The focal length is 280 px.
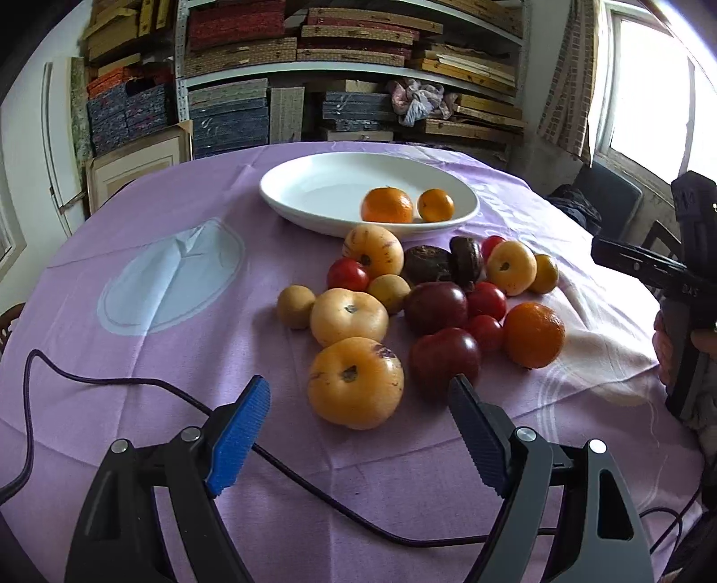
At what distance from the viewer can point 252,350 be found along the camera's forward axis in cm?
16.6

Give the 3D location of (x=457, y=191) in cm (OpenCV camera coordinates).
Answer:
(12.9, -15.0, 32.6)

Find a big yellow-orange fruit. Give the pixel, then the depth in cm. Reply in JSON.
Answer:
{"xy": [355, 383], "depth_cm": 11.7}

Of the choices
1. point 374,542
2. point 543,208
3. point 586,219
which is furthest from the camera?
point 586,219

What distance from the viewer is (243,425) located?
82 mm

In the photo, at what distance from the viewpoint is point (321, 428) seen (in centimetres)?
13.3

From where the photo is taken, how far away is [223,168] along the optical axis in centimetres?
45.6

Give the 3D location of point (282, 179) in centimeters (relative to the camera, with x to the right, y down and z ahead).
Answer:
(-10.1, -16.3, 32.4)

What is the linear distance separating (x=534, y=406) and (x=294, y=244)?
0.242 metres

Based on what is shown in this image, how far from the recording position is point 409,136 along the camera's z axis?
1.284 m

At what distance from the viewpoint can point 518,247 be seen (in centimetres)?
19.9

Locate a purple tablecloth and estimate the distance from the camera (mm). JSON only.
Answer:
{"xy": [148, 233], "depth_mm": 273}

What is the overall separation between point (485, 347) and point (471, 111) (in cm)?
155.9

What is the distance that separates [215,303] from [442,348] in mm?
165

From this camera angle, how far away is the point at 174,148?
918 millimetres

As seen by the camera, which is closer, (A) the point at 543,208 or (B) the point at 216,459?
(B) the point at 216,459

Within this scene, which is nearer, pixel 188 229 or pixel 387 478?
pixel 387 478

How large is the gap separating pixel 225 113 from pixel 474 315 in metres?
1.437

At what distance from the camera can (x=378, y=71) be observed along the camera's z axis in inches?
39.66
